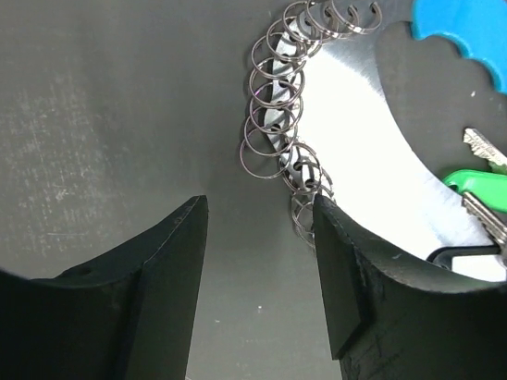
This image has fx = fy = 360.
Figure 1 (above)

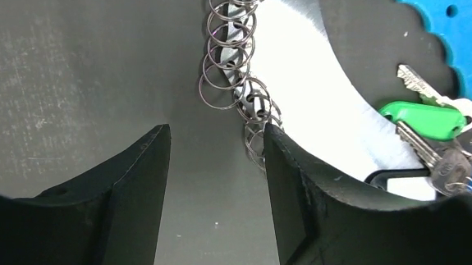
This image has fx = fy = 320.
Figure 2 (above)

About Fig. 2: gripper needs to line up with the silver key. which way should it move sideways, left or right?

Right

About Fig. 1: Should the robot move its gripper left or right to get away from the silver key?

Left

